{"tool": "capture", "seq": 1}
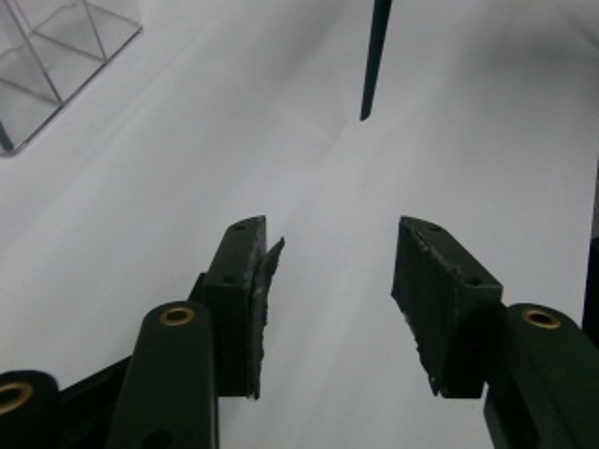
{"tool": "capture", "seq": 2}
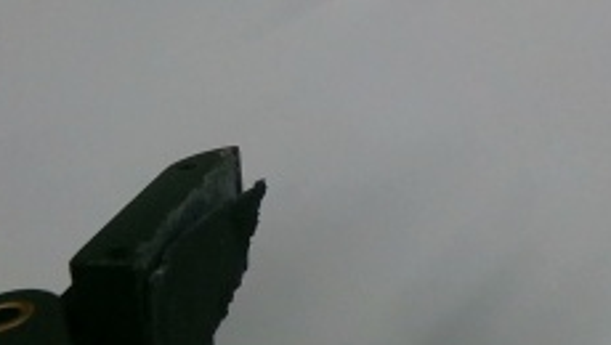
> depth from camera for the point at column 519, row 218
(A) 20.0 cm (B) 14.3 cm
A
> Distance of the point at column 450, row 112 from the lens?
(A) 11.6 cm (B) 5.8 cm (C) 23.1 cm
C
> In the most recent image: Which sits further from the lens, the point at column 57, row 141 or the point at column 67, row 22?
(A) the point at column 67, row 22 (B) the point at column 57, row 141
A
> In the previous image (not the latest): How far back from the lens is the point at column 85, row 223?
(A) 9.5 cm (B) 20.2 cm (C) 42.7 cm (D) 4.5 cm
B
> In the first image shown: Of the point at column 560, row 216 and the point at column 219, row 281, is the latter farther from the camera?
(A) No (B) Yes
A
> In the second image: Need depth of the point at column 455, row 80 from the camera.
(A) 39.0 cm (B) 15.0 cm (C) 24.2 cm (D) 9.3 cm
C
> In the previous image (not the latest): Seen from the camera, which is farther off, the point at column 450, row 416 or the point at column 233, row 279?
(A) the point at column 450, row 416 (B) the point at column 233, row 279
A
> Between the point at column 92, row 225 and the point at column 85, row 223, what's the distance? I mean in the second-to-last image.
0.4 cm
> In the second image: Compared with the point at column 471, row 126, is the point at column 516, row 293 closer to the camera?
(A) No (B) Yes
B
